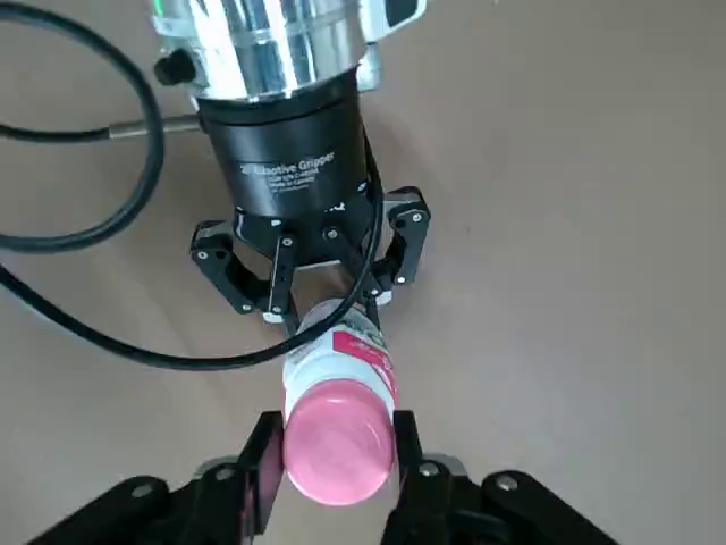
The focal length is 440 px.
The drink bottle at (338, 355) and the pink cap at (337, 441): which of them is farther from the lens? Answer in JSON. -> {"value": "drink bottle"}
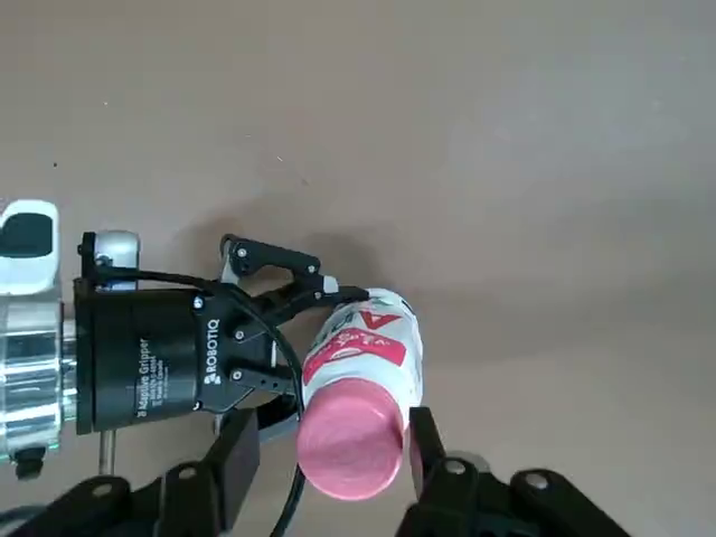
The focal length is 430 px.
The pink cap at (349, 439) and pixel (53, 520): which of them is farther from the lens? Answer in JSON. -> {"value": "pink cap at (349, 439)"}
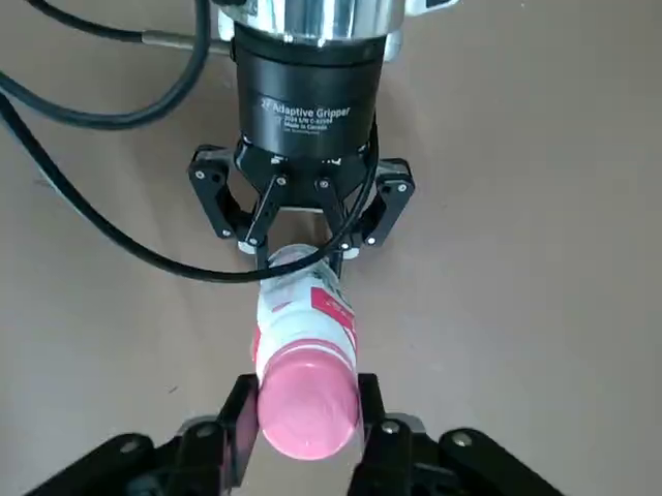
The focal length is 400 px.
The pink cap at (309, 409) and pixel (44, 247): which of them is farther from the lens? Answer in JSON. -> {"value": "pixel (44, 247)"}
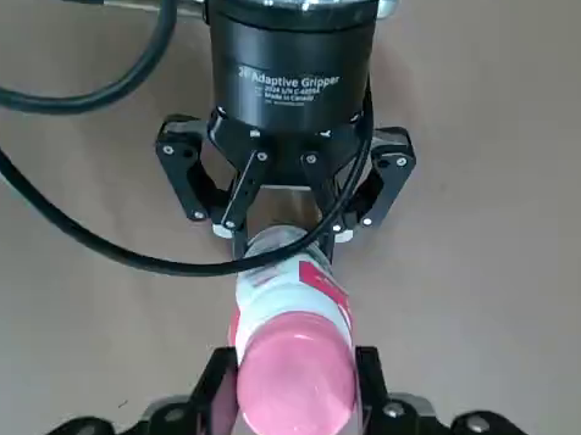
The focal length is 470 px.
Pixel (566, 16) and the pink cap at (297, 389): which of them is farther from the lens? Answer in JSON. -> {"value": "pixel (566, 16)"}
